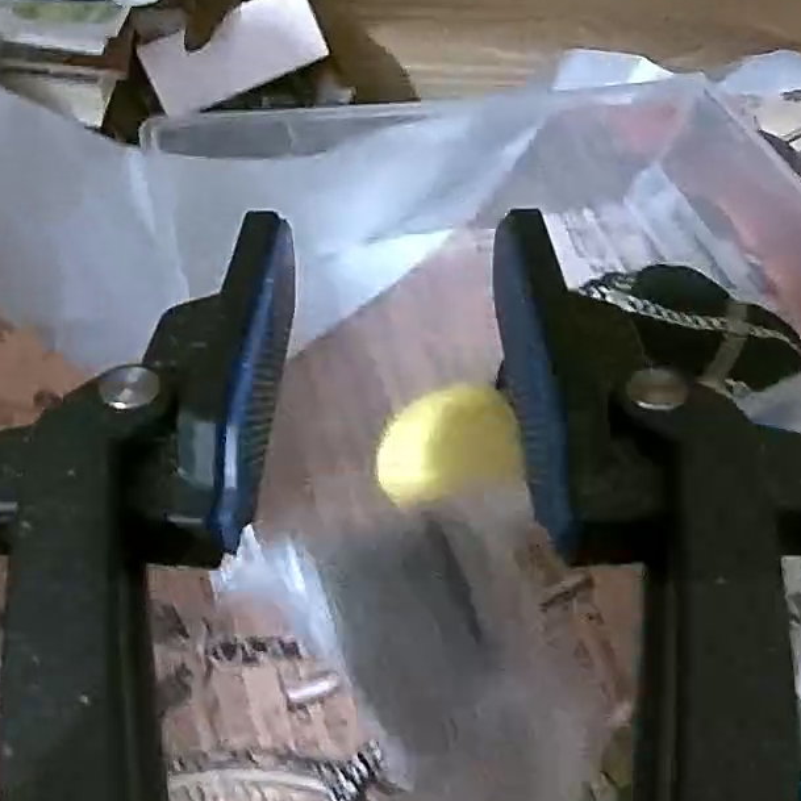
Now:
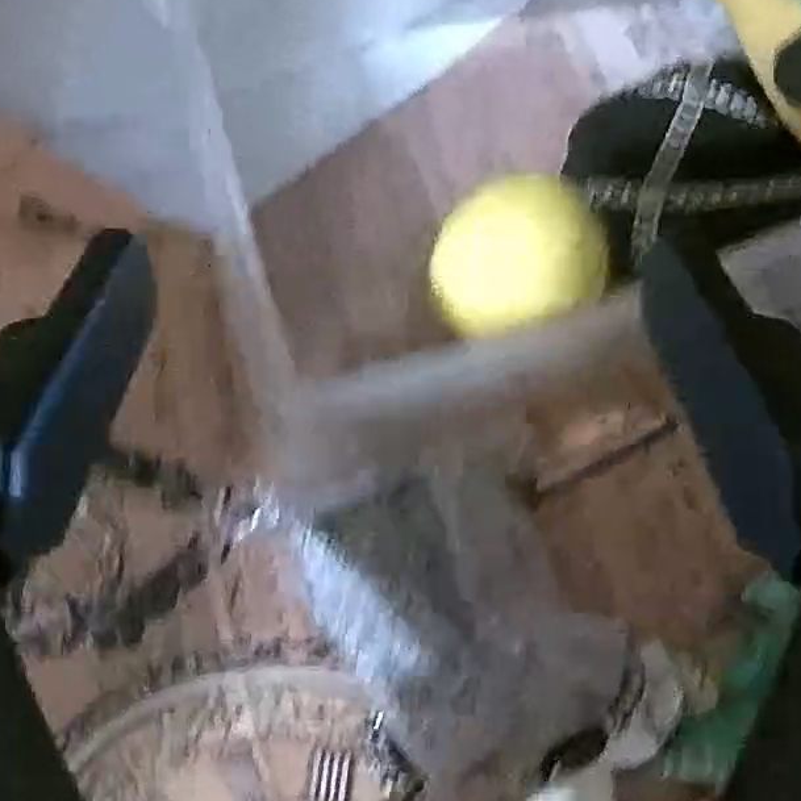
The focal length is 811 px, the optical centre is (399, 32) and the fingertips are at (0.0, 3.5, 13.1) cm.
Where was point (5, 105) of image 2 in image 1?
[19, 309]
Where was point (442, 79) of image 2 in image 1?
[399, 285]
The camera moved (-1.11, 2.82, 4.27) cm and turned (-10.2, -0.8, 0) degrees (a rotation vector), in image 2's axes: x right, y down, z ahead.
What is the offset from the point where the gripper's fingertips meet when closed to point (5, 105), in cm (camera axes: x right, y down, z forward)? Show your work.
Same point in image 1: (19, 309)
Lens distortion: too large to triangulate
Depth ≈ 21.7 cm
Right of the camera ≈ -11.5 cm
Down from the camera ≈ 2.1 cm
From the fingertips = (right, down, depth) - fingertips = (-11.5, 2.1, 21.7) - (0.0, 3.5, 13.1) = (-11.5, -1.4, 8.6) cm
Between the fingers? no
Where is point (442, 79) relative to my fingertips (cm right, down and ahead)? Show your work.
Same point in image 1: (399, 285)
Lens distortion: too large to triangulate
Depth ≈ 29.8 cm
Right of the camera = (x - centre x) × depth / focal length = (442 - 399) × 29.8 / 811 = 1.6 cm
Down from the camera = (y - centre y) × depth / focal length = (79 - 32) × 29.8 / 811 = 1.7 cm
From the fingertips = (right, down, depth) - fingertips = (1.6, 1.7, 29.8) - (0.0, 3.5, 13.1) = (1.6, -1.8, 16.7) cm
Between the fingers? no
